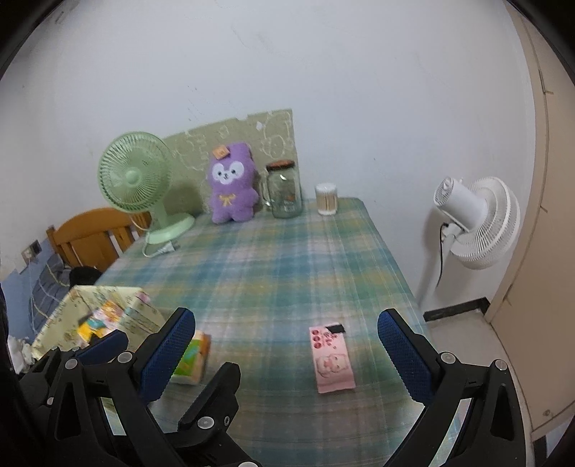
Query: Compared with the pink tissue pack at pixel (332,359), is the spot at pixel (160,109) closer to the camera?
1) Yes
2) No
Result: 2
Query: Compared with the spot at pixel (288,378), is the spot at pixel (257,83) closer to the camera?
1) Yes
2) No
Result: 2
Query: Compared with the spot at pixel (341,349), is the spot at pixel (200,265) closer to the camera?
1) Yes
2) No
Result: 2
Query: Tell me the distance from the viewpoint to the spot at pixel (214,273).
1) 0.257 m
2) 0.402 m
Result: 2
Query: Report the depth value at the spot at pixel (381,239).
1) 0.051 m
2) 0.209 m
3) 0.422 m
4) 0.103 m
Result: 3
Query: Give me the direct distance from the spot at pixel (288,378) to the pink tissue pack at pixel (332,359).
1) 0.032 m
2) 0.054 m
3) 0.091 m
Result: 2
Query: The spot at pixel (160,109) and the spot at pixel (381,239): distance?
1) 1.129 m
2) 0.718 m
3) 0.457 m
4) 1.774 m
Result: 2
